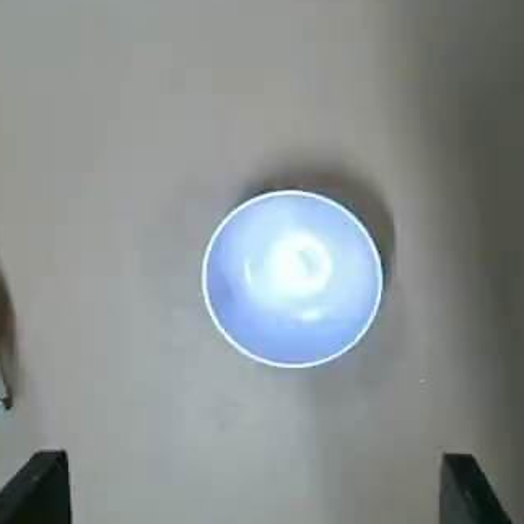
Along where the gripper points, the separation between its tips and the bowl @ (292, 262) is 35.8 cm.
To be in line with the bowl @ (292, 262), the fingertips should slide 0.2 cm to the right.
